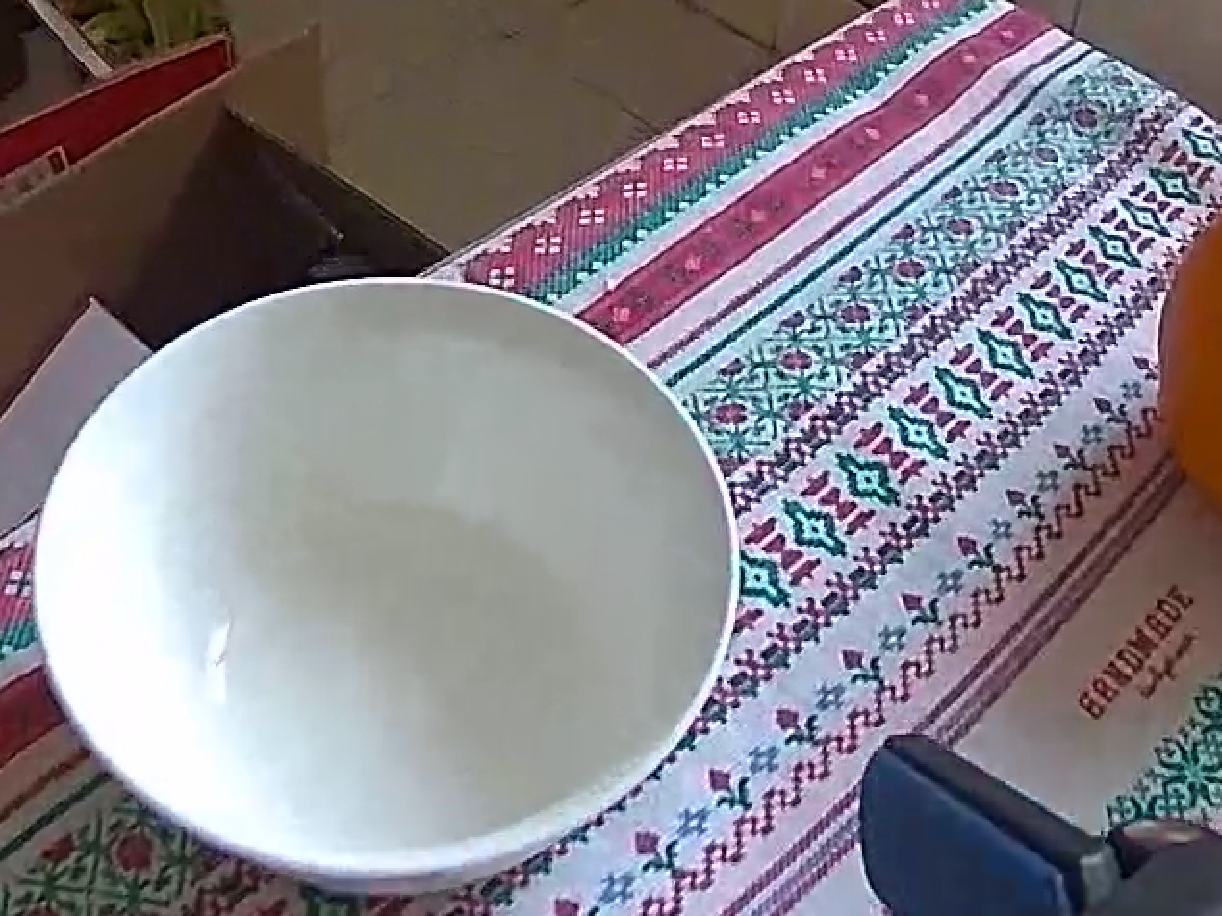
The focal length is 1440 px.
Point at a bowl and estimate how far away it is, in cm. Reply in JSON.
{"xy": [381, 568], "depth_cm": 26.5}
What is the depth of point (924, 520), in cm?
28.5
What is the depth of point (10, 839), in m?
0.249
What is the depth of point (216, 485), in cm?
25.3
